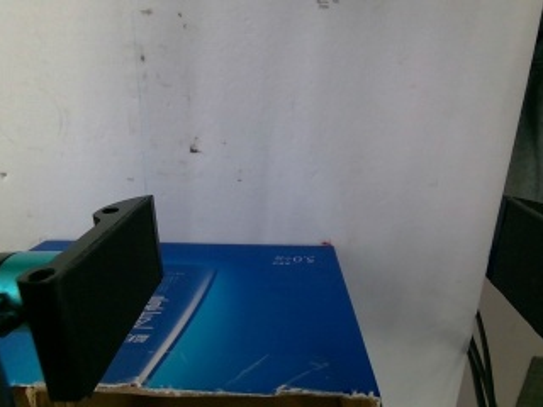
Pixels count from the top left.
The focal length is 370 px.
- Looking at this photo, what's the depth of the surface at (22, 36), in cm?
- The camera sees the surface at (22, 36) at a depth of 27.9 cm.
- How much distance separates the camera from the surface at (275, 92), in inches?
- From the lens, the surface at (275, 92) is about 11.2 in away.
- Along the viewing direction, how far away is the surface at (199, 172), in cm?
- Relative to the camera, the surface at (199, 172) sits at a depth of 30.7 cm.
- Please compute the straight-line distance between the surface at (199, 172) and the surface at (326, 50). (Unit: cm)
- distance from the surface at (199, 172) to the surface at (326, 50) is roughly 13.9 cm
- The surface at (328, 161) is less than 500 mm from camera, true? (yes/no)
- yes
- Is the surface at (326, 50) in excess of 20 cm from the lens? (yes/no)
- yes
